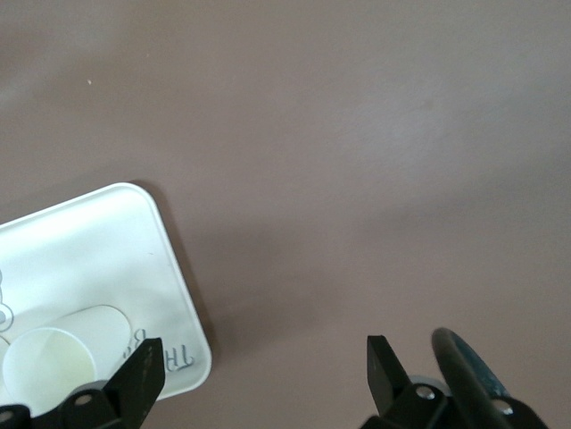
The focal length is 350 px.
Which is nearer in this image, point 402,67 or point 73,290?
point 402,67

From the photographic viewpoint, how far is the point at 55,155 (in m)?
0.347

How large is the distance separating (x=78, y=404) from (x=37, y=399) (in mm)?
269

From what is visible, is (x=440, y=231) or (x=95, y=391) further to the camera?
(x=440, y=231)

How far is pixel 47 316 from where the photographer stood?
1.177ft

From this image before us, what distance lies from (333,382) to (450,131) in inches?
10.91

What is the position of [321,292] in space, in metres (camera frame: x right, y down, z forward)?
(0.034, 0.077, 0.349)

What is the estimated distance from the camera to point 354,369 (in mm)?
353

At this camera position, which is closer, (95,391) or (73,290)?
(95,391)

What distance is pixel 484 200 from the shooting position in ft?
1.108

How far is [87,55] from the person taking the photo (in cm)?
33.8

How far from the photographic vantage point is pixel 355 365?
1.158 ft

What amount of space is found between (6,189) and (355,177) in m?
0.356

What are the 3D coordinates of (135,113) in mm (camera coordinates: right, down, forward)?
(-152, -101, 342)

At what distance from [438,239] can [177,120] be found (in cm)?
28.5

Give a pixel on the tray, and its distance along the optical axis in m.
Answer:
[99, 259], 0.352 m

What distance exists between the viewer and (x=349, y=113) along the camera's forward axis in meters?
0.336

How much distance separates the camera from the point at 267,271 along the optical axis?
1.146ft
